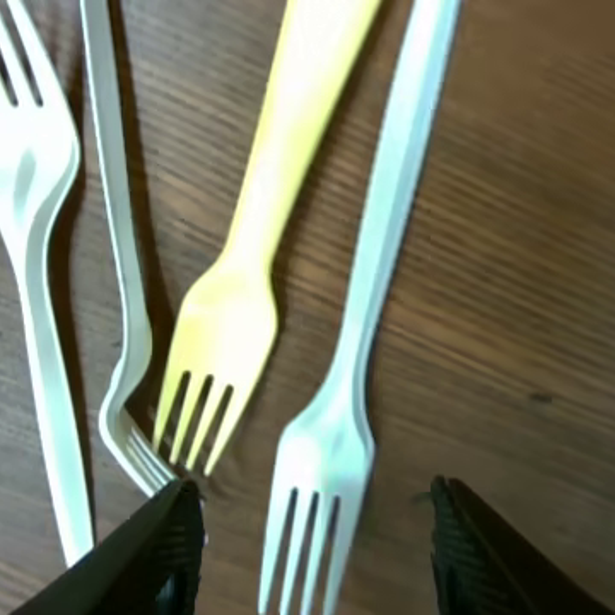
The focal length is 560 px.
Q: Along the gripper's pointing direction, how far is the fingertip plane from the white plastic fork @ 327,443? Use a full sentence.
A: The fingertips would draw even with the white plastic fork @ 327,443 after a forward move of 5.3 cm.
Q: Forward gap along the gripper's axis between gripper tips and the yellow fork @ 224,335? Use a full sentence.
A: In the pointing direction, the distance still to close between the jaws and the yellow fork @ 224,335 is 6.1 cm.
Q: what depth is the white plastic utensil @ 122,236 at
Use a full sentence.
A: In this image, the depth of the white plastic utensil @ 122,236 is roughly 14.7 cm.
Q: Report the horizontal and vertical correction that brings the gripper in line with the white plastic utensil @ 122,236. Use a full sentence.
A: To center the white plastic utensil @ 122,236 on the tool axis, the gripper moves 5.2 cm left and 2.5 cm up.
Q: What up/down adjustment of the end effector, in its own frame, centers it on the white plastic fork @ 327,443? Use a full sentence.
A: For the arm to point straight at the white plastic fork @ 327,443, its up/down shift in gripper coordinates is 3.1 cm down.
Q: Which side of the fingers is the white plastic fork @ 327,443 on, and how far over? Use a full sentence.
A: The side offset from the fingertips to the white plastic fork @ 327,443 works out to 0.2 cm right.
